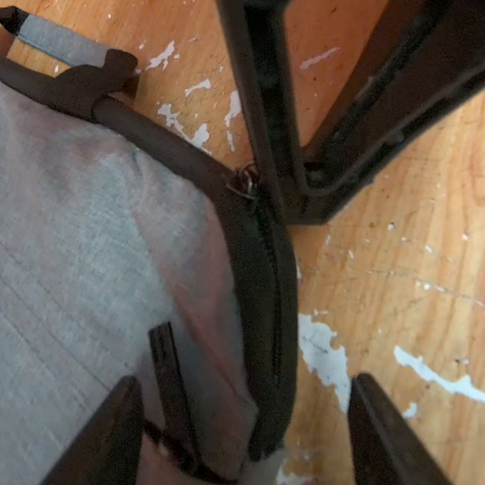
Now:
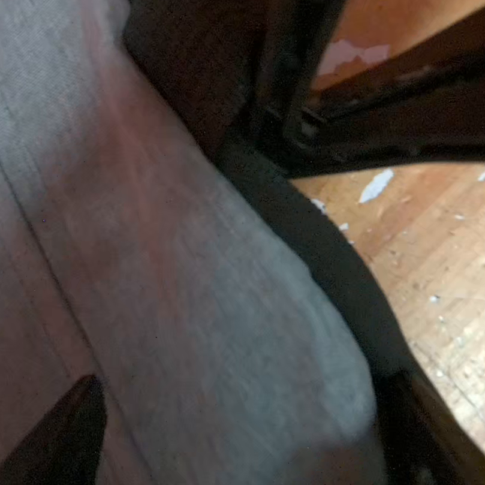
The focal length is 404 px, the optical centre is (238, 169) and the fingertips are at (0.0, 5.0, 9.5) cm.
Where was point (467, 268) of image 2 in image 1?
[403, 186]
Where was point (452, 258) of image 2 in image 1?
[388, 186]
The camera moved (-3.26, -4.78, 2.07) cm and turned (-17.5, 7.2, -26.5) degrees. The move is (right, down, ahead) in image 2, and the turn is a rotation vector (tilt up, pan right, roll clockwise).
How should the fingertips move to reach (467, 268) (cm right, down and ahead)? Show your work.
Match in image 1: (403, 186)
Lens distortion: small
Without the rotation = (403, 186) rotated by (17.5, -7.2, 26.5) degrees = (353, 126)
Disparity in y = 126 - 268 = -142 px
Pixels from centre = 126 - 169 = -43 px
Depth = (focal length · move down - pixels from centre · move ahead) / disparity = (404 · (-4.78) - (-43) · 2.07) / (-142) = (-1931.12 - (-89.01)) / (-142) = -1842.11 / (-142) = 13.0 cm
Right of the camera ≈ 7.4 cm
Down from the camera ≈ 3.0 cm
Offset = (right, down, depth) - fingertips = (7.4, 3.0, 13.0) - (0.0, 5.0, 9.5) = (7.4, -2.0, 3.5) cm
Between the fingers? no
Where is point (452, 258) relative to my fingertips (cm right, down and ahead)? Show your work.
Match in image 1: (388, 186)
Lens distortion: small
Without the rotation = (388, 186) rotated by (17.5, -7.2, 26.5) degrees = (340, 119)
Disparity in y = 119 - 258 = -139 px
Pixels from centre = 119 - 169 = -50 px
Depth = (focal length · move down - pixels from centre · move ahead) / disparity = (404 · (-4.78) - (-50) · 2.07) / (-139) = (-1931.12 - (-103.5)) / (-139) = -1827.62 / (-139) = 13.1 cm
Right of the camera ≈ 6.9 cm
Down from the camera ≈ 2.7 cm
Offset = (right, down, depth) - fingertips = (6.9, 2.7, 13.1) - (0.0, 5.0, 9.5) = (6.9, -2.3, 3.6) cm
Between the fingers? no
